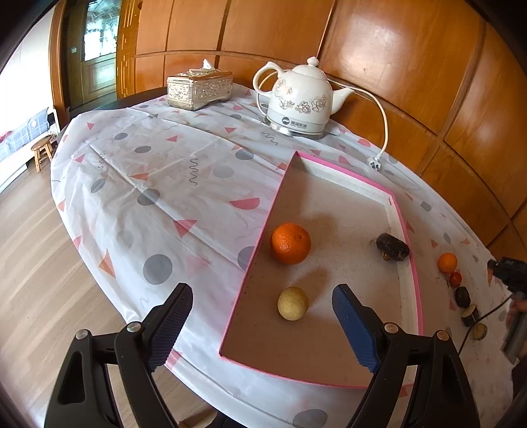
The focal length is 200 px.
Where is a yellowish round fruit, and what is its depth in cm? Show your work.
Position in the image: (293, 303)
Edge pixels: (278, 297), (307, 309)
Size in the image = sqrt((307 - 278)^2 + (309 - 297)^2) = 31 px
Physical size ≈ 2.5 cm
Distance = focal length * physical size / size in the image = 200 * 2.5 / 31 = 16.1 cm
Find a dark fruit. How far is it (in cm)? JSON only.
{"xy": [393, 247], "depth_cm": 20.3}
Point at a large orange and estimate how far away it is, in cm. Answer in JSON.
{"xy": [290, 243], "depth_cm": 17.4}
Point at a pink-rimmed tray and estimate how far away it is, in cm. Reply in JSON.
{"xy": [351, 241], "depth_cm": 23.5}
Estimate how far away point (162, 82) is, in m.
0.733
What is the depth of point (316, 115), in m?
0.379
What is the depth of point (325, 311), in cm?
17.1
